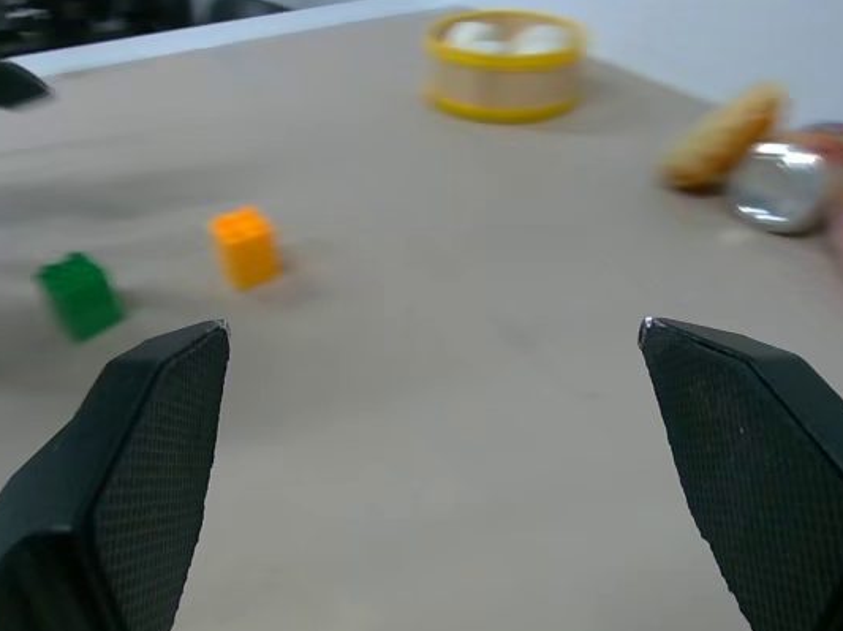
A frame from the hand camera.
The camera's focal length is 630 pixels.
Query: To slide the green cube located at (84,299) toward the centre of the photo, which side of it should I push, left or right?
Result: left
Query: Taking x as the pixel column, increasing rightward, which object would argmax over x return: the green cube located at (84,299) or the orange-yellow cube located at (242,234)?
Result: the orange-yellow cube
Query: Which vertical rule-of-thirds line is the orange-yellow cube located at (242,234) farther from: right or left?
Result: right
